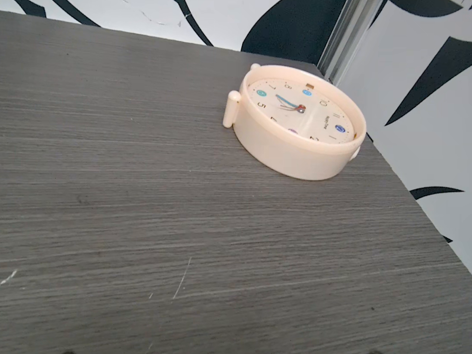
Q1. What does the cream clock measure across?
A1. 112 mm

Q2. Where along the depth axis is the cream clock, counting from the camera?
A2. 249 mm

